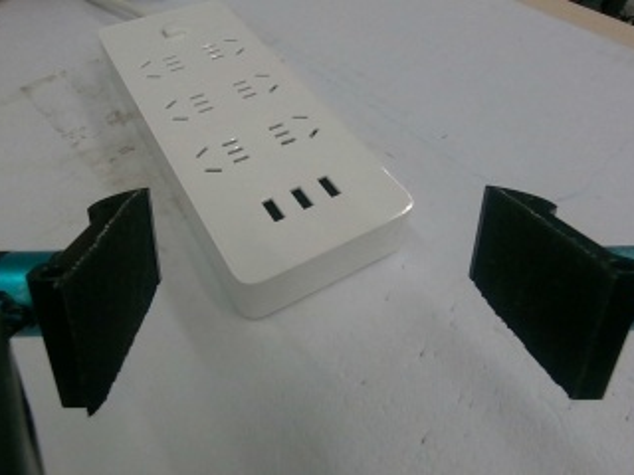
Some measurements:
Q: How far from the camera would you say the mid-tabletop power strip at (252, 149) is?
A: 199 millimetres
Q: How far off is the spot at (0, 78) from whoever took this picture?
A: 267 millimetres
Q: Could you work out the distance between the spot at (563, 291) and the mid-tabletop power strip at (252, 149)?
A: 146 millimetres
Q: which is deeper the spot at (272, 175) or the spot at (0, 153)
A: The spot at (0, 153)
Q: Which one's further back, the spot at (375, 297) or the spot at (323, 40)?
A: The spot at (323, 40)
